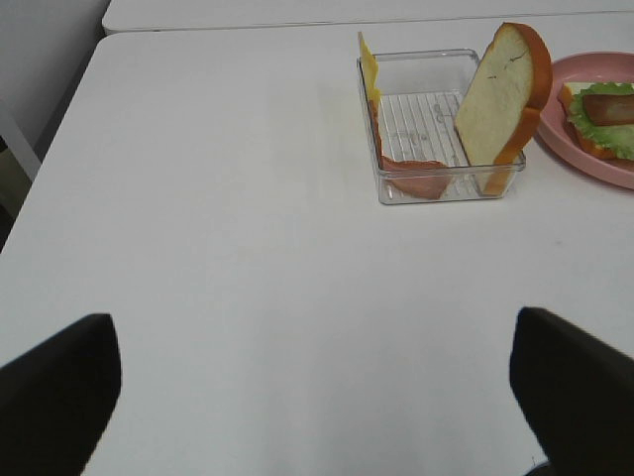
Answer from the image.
Prompt: Along the viewing direction, how far away is point x=346, y=417? Reply in plain English.
Response: About 34.7 centimeters.

Prompt: Any idea how far point x=265, y=404 is from point x=189, y=297? Reply in plain English.
Response: Roughly 11.3 centimeters in a straight line.

Prompt: how far is point x=363, y=53 from point x=346, y=417 in real life
Reply in plain English.
Response: They're about 35.7 centimeters apart.

Prompt: Give me the depth of point x=363, y=53. Reply in plain English.
Response: 51.5 centimeters, roughly.

